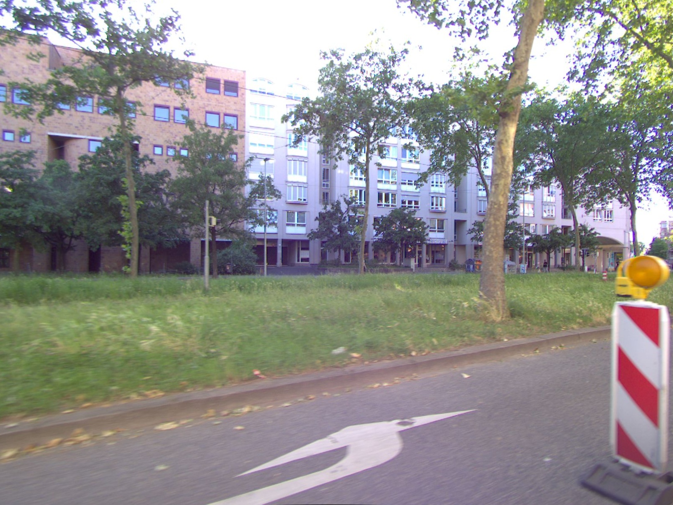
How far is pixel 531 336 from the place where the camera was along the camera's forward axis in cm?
697

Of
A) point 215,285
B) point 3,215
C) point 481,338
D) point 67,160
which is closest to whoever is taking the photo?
point 481,338

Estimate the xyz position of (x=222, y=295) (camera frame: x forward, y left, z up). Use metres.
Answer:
(13.39, 3.69, -1.34)

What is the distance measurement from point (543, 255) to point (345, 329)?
63.0 metres

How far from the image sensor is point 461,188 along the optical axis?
54459 mm

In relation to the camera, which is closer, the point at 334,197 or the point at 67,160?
the point at 67,160

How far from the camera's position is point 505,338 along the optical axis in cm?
687

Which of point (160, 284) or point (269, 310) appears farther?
point (160, 284)

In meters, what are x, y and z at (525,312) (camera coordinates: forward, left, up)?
(8.73, -3.97, -1.22)

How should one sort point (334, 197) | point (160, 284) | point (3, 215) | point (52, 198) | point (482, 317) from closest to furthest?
point (482, 317) < point (160, 284) < point (3, 215) < point (52, 198) < point (334, 197)

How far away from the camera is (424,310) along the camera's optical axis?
8.87m

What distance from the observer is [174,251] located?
43971 millimetres

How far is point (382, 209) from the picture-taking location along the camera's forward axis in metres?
49.3

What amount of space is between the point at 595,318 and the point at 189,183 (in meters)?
24.3

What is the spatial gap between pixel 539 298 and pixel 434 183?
141 feet

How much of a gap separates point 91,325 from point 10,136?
40.5m

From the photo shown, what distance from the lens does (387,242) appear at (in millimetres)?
52038

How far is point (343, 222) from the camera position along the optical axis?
39.7 m

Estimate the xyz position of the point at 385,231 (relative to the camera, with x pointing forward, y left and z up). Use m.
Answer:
(42.67, -4.97, 2.06)

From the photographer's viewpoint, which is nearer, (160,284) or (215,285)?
(160,284)

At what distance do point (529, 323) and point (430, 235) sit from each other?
4446 centimetres

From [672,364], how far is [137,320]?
806 cm

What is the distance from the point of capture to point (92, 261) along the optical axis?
135ft
